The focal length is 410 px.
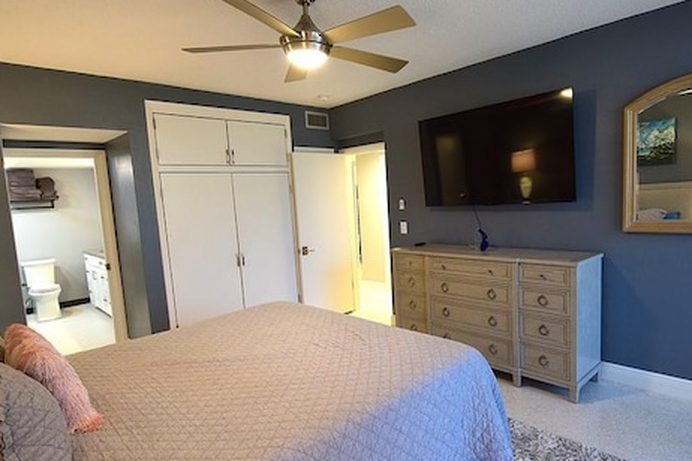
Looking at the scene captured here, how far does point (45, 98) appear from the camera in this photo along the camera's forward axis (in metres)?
3.28

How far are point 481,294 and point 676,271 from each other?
4.16ft

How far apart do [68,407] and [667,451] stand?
276cm

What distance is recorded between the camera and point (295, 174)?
177 inches

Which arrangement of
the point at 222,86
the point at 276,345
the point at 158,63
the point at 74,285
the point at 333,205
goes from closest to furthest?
1. the point at 276,345
2. the point at 158,63
3. the point at 222,86
4. the point at 333,205
5. the point at 74,285

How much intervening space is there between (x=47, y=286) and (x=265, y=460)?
576 cm

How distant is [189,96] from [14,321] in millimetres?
2240

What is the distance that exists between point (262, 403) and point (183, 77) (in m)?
2.98

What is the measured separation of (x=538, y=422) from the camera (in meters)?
2.42

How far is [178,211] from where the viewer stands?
152 inches

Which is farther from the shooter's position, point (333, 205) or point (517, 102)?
point (333, 205)

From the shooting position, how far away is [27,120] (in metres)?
3.22

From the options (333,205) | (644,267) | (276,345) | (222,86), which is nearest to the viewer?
(276,345)

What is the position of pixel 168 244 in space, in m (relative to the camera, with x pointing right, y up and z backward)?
(-1.56, -0.12, -3.82)

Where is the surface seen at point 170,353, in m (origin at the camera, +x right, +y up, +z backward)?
(-0.87, -0.62, -2.14)

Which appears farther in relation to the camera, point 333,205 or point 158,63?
point 333,205

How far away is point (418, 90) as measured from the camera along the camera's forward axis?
153 inches

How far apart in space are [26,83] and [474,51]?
3339 mm

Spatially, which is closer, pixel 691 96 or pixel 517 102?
pixel 691 96

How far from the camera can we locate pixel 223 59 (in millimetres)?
3117

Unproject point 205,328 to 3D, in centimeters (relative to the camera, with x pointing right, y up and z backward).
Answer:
(-81, -58, -250)

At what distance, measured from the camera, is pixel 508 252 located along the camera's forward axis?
310 cm

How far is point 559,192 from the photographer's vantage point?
2859 millimetres
